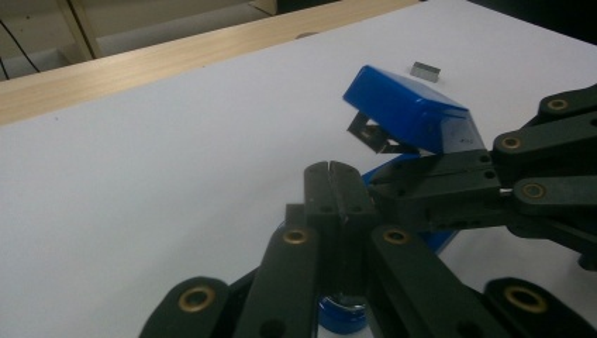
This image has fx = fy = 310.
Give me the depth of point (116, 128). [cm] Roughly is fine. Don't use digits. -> Twenty centimetres
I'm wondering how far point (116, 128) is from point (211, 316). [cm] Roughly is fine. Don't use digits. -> Eighteen centimetres
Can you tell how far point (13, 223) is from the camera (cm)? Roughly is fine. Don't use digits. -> Fifteen centimetres
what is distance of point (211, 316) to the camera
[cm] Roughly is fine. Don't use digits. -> Five centimetres
